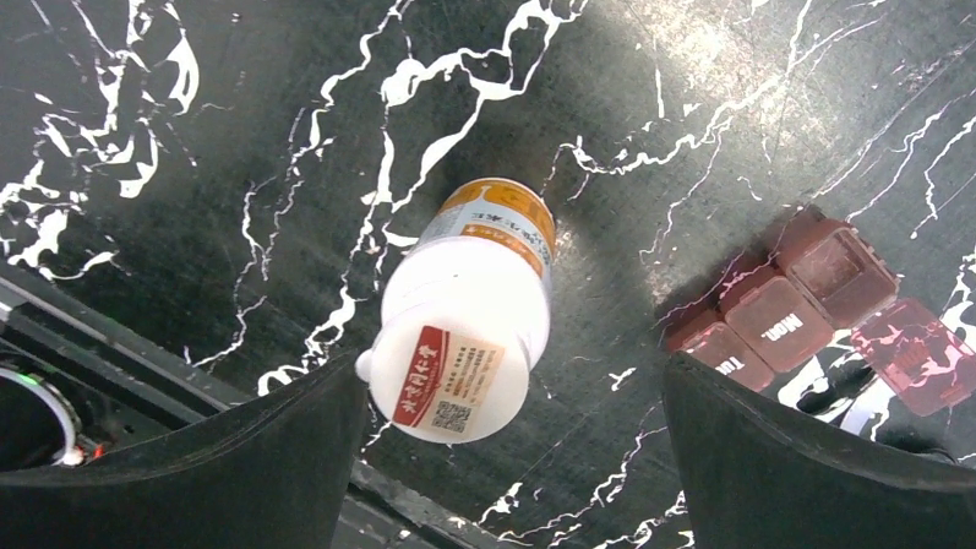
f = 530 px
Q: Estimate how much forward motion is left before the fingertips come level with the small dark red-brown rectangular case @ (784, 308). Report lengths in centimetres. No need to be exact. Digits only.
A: 5
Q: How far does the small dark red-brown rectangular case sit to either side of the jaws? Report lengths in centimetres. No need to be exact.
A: 11 to the right
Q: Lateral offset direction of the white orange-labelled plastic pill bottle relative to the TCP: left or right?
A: left
